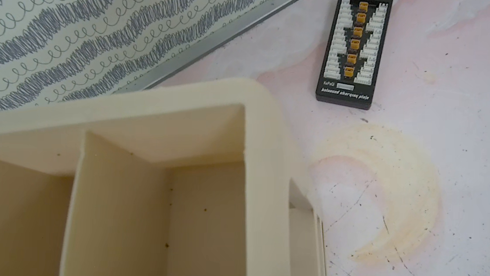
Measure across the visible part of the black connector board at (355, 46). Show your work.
Physical span ≈ 6.5 cm
Endpoints: (329, 40), (381, 52)
Span in the image = √((381 - 329)² + (52 - 40)²) = 53 px
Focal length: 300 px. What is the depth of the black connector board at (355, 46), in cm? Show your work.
Depth = focal length · physical span / span in the image = 300 · 6.5 / 53 = 36.8 cm
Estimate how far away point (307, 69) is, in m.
0.389
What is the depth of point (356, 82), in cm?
35.5
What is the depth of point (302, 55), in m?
0.396
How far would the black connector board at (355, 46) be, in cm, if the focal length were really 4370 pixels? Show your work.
Depth = focal length · physical span / span in the image = 4370 · 6.5 / 53 = 535.9 cm
